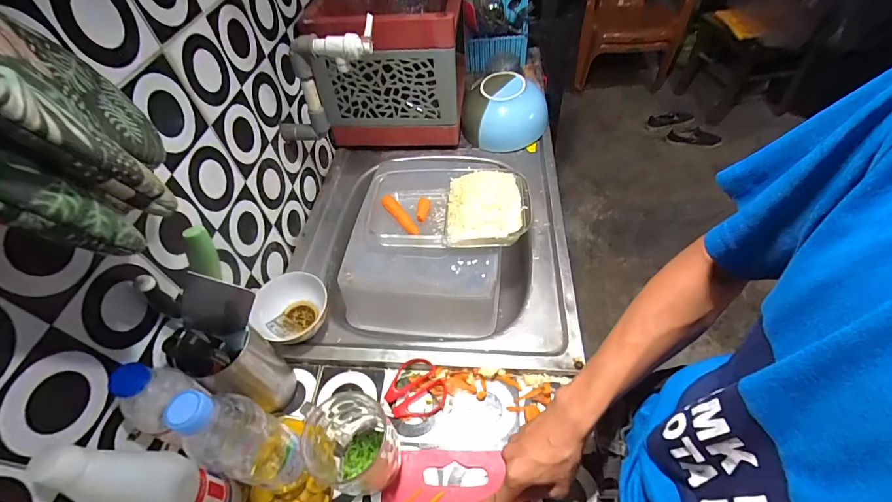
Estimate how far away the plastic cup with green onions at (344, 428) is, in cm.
47.3
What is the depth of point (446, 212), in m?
0.670
